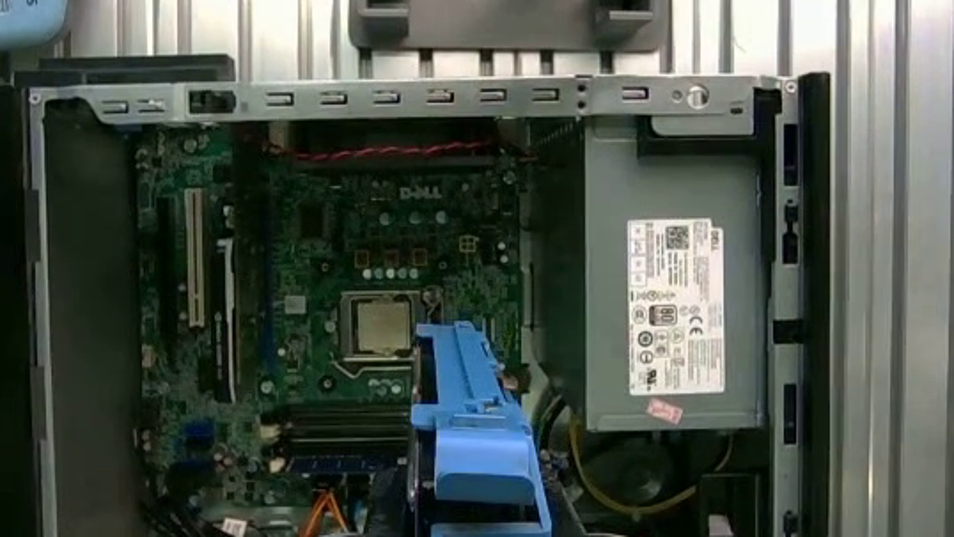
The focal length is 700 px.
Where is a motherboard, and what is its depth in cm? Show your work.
Location: (293, 270)
Opposite edges: (140, 317), (522, 317)
Size in pixels = 522 − 140 = 382 px
Physical size ≈ 24.4 cm
Depth = focal length × physical size ÷ size in pixels = 700 × 24.4 ÷ 382 = 44.7 cm
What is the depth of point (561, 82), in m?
0.292
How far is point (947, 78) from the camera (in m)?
0.462
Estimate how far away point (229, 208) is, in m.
0.386
